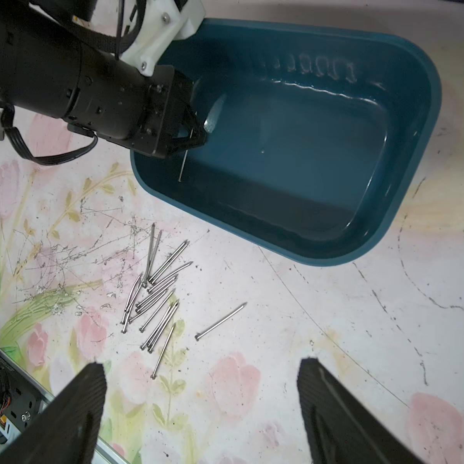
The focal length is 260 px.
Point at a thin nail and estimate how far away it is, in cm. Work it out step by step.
Pixel: (237, 310)
Edges: (194, 339), (246, 302)
Span in pixels = sqrt((246 - 194)^2 + (339 - 302)^2) = 64 px
Actual span: about 7.6 cm
Depth = focal length * actual span / span in pixels = 260 * 7.6 / 64 = 30.9 cm
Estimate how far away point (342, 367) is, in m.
0.248
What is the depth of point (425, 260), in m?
0.223
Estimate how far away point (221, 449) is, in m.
0.297
